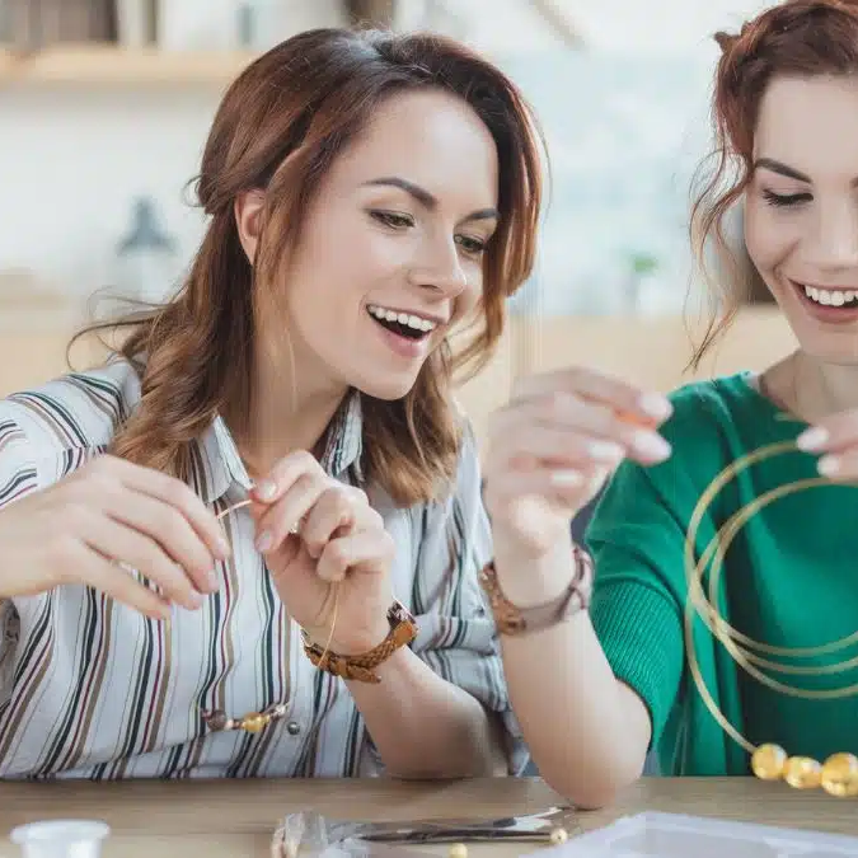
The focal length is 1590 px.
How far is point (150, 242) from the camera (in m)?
3.076
